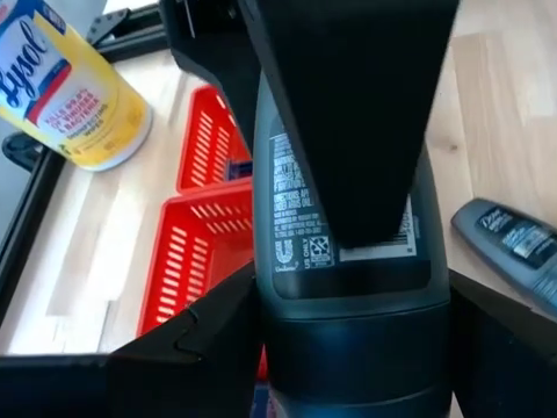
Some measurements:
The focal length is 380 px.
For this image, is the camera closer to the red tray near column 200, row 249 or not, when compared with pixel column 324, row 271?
no
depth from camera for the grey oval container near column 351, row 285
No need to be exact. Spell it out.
seven centimetres
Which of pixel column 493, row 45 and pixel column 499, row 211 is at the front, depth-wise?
pixel column 499, row 211
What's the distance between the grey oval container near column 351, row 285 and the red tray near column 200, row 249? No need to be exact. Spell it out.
twenty-seven centimetres
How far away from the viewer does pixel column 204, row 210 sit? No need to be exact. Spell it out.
thirty-one centimetres
